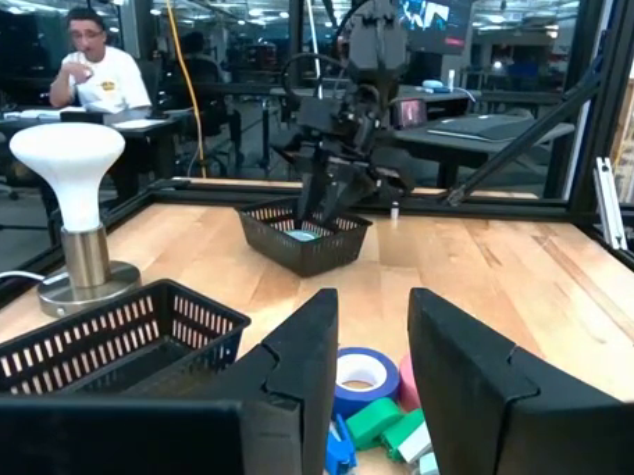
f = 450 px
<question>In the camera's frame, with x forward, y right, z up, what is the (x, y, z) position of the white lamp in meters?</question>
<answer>[0.397, -0.233, 0.071]</answer>
